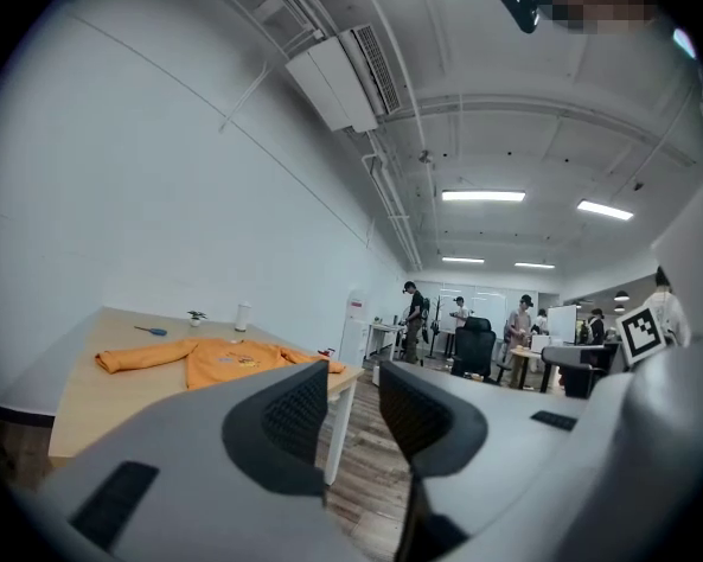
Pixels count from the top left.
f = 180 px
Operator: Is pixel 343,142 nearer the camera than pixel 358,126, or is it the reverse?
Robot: pixel 358,126
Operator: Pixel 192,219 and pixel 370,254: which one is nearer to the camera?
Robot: pixel 192,219
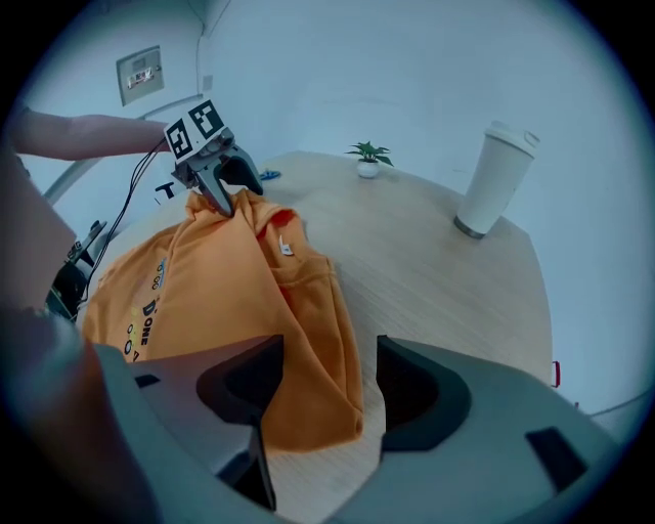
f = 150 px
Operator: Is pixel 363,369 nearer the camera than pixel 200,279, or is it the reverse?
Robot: pixel 363,369
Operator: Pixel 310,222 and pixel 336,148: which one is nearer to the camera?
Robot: pixel 310,222
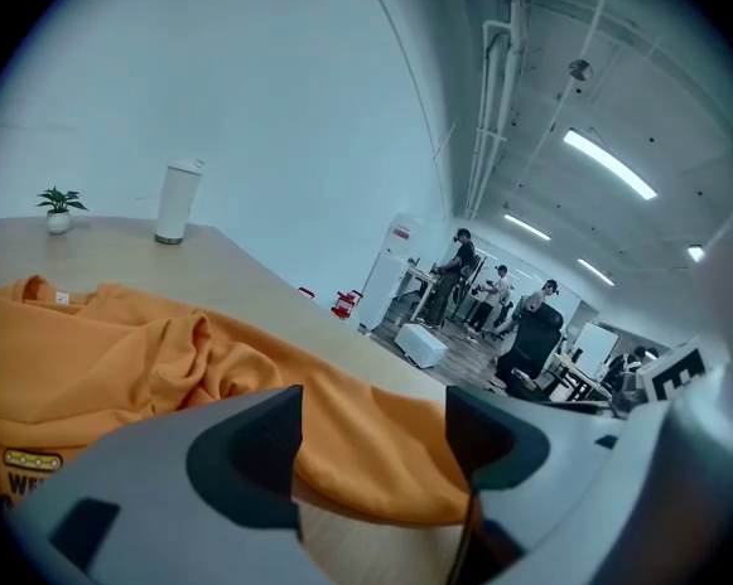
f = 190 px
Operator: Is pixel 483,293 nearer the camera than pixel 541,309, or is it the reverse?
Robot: pixel 541,309
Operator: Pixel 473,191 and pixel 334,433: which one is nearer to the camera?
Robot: pixel 334,433
